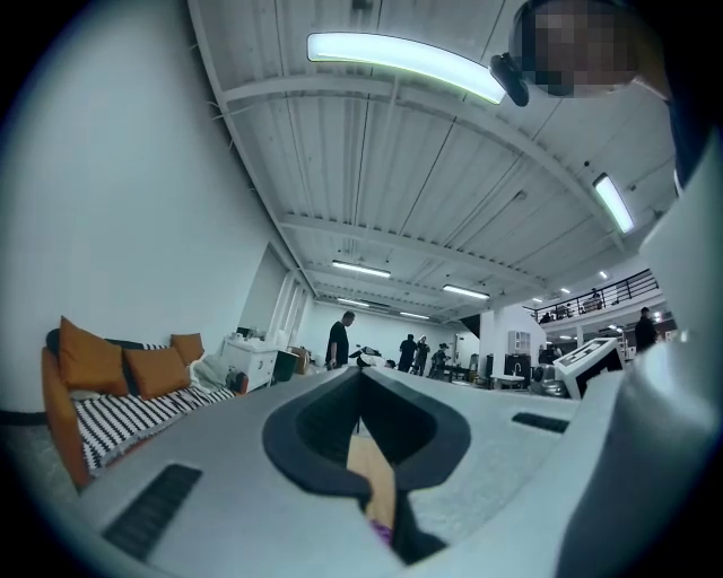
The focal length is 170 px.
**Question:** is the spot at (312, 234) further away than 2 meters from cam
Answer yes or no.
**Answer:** yes

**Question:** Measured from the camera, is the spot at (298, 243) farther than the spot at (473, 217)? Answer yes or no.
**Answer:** yes

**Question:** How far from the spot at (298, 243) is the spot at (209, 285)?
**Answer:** That's roughly 2.17 meters.

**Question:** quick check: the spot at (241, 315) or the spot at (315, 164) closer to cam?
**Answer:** The spot at (315, 164) sits closer.

